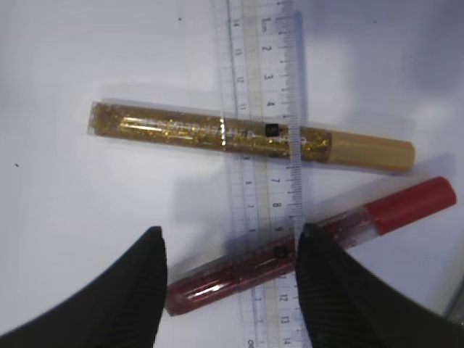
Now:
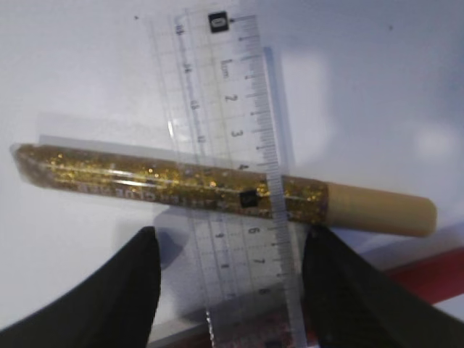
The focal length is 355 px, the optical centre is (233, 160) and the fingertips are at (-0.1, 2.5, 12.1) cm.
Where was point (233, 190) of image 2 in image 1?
[261, 136]
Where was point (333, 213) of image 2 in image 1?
[336, 155]
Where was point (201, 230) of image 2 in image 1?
[234, 172]
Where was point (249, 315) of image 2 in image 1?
[264, 244]
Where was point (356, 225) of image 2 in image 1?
[353, 165]
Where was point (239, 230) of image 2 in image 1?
[265, 170]
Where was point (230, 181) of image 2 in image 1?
[259, 129]
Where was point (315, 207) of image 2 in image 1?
[323, 150]
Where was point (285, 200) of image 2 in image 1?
[300, 145]
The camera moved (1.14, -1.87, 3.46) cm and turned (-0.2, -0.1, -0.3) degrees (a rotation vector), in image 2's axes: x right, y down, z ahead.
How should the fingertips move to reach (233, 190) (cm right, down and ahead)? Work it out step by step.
Same point in image 1: (261, 136)
Lens distortion: small
Without the rotation = (261, 136) rotated by (0.2, 0.1, 0.3) degrees = (262, 135)
Parallax in y = 135 - 190 = -55 px
Pixels from centre = 135 - 160 = -25 px
Depth = (focal length * move down - pixels from centre * move ahead) / parallax = (355 * (-1.87) - (-25) * 3.46) / (-55) = (-663.85 - (-86.5)) / (-55) = -577.35 / (-55) = 10.5 cm
Right of the camera = (x - centre x) * depth / focal length = (233 - 233) * 10.5 / 355 = 0.0 cm
Down from the camera = (y - centre y) * depth / focal length = (190 - 160) * 10.5 / 355 = 0.9 cm
From the fingertips = (right, down, depth) - fingertips = (0.0, 0.9, 10.5) - (-0.1, 2.5, 12.1) = (0.1, -1.6, -1.6) cm
Between the fingers? no
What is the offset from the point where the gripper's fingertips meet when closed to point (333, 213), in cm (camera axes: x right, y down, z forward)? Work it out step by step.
Same point in image 1: (336, 155)
Lens distortion: small
Without the rotation = (336, 155) rotated by (0.2, 0.1, 0.3) degrees = (337, 154)
Parallax in y = 154 - 213 = -59 px
Pixels from centre = 154 - 160 = -6 px
Depth = (focal length * move down - pixels from centre * move ahead) / parallax = (355 * (-1.87) - (-6) * 3.46) / (-59) = (-663.85 - (-20.76)) / (-59) = -643.09 / (-59) = 10.9 cm
Right of the camera = (x - centre x) * depth / focal length = (333 - 233) * 10.9 / 355 = 3.1 cm
Down from the camera = (y - centre y) * depth / focal length = (213 - 160) * 10.9 / 355 = 1.6 cm
From the fingertips = (right, down, depth) - fingertips = (3.1, 1.6, 10.9) - (-0.1, 2.5, 12.1) = (3.2, -0.9, -1.2) cm
Between the fingers? maybe
